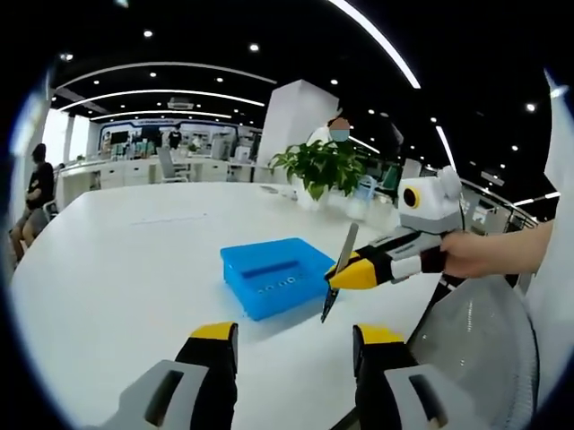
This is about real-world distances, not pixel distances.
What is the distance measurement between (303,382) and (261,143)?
12.494ft

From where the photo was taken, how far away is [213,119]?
13.774ft

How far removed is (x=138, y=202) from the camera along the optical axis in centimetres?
52.8

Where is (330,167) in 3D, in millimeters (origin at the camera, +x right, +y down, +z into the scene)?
(124, -254, 679)

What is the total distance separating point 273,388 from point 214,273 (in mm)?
220

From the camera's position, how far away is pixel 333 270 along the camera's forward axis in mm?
208

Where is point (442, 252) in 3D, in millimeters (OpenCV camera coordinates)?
(171, 21, 175)

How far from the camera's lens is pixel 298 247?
0.375 metres

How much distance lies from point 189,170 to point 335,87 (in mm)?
2903

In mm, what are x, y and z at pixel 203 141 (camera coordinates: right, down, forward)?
(-2598, -2555, 4273)

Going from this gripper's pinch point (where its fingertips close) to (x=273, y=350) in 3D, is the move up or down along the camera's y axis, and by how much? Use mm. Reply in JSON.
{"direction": "down", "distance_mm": 83}

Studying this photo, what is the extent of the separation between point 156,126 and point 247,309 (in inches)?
219.98

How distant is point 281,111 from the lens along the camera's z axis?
9.381 feet

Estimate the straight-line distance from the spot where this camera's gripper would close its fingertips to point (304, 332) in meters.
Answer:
0.140

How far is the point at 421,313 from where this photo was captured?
0.966 feet

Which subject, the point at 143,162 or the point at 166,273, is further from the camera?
the point at 143,162

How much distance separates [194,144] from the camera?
164.89 inches

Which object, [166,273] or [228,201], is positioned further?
[228,201]

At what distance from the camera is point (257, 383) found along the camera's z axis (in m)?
0.150

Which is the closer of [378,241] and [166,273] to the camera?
[378,241]

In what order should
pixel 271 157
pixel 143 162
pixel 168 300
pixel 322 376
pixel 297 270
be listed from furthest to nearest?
1. pixel 271 157
2. pixel 143 162
3. pixel 297 270
4. pixel 168 300
5. pixel 322 376

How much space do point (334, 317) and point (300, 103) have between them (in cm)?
327.5

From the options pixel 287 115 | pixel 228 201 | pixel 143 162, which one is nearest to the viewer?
pixel 228 201

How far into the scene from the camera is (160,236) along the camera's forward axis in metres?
0.368

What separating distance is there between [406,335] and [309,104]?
3.418 m

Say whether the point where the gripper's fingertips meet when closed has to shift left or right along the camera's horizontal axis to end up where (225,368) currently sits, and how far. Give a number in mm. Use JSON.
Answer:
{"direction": "left", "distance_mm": 34}

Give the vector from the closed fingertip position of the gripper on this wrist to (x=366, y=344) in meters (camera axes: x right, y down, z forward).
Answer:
(0.031, -0.002, -0.035)
